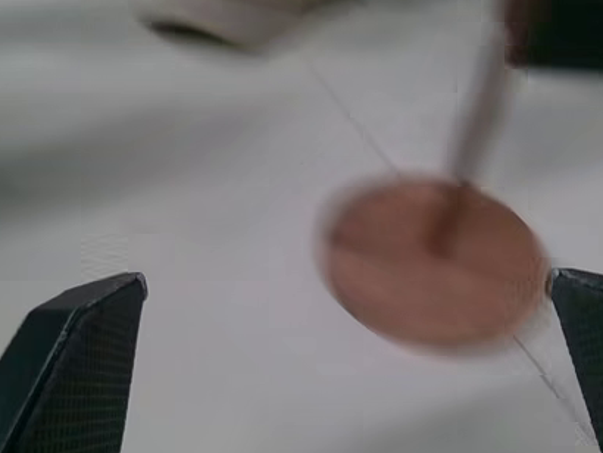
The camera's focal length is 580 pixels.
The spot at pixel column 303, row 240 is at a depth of 36.3 cm.
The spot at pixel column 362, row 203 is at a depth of 37.8 cm.
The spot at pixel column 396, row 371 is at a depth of 30.0 cm.
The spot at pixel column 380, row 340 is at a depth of 31.4 cm.
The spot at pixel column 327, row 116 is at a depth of 47.2 cm.
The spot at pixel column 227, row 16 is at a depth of 54.1 cm.
